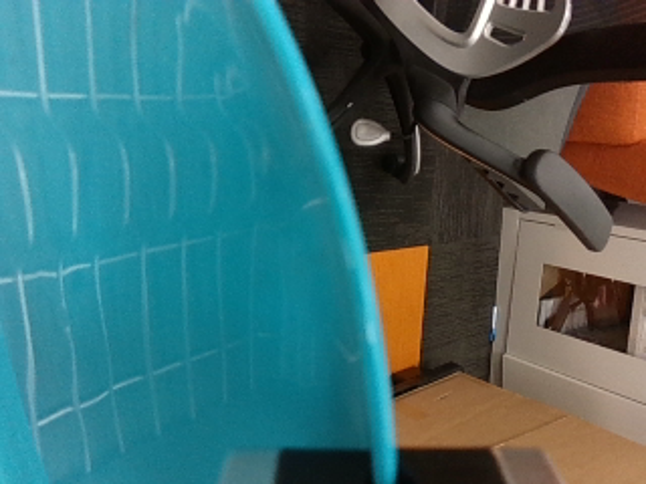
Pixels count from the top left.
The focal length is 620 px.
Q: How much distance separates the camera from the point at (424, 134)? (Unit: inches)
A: 62.4 in
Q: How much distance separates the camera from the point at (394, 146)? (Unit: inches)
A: 59.4 in
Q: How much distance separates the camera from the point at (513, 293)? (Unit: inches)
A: 74.3 in
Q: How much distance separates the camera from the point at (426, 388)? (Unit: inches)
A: 61.8 in
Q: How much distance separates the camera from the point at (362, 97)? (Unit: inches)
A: 49.2 in
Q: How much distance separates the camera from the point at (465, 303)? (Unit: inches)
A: 71.9 in
